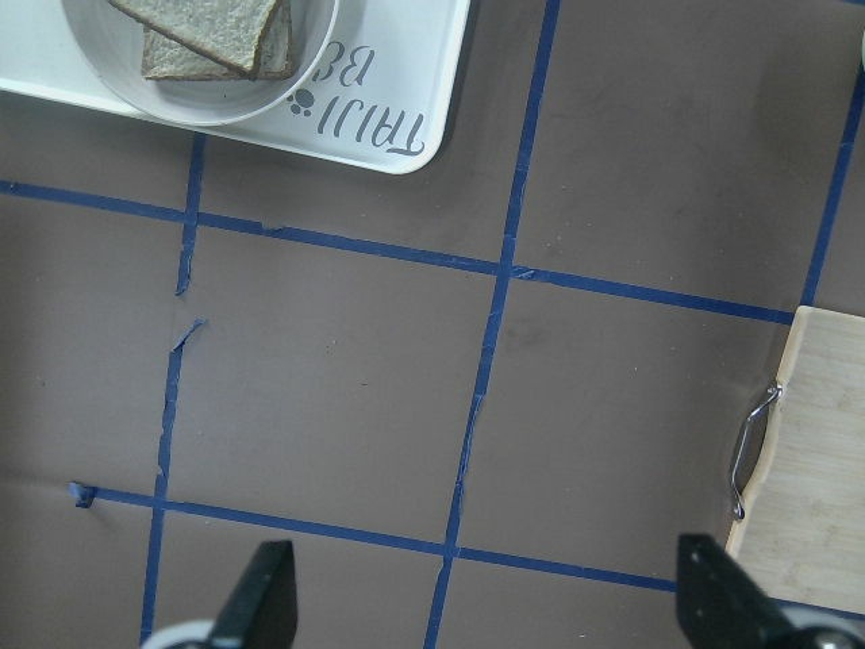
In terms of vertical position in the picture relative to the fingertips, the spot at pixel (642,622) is further down.
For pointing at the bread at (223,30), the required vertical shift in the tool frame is up.
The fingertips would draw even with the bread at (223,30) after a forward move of 11 inches.
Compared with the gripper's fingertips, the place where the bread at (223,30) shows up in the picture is higher.
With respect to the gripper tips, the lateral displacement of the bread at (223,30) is 6 inches left.
